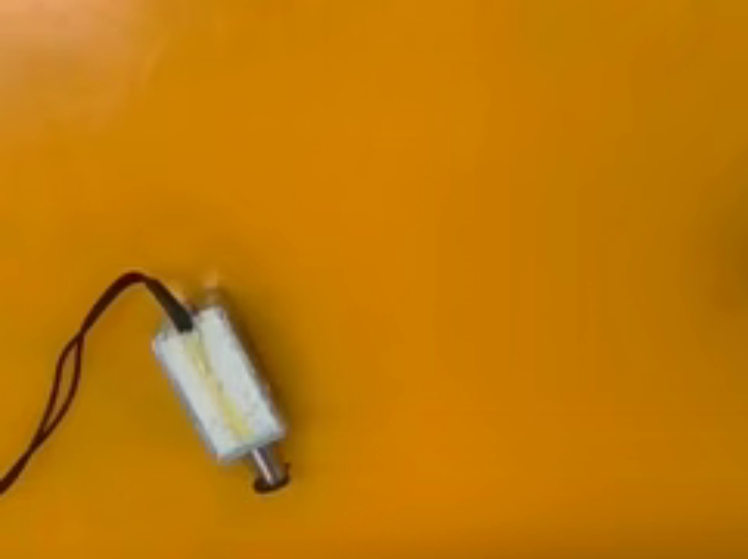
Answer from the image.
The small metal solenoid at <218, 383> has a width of 1 cm.
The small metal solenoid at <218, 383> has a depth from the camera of 17 cm.
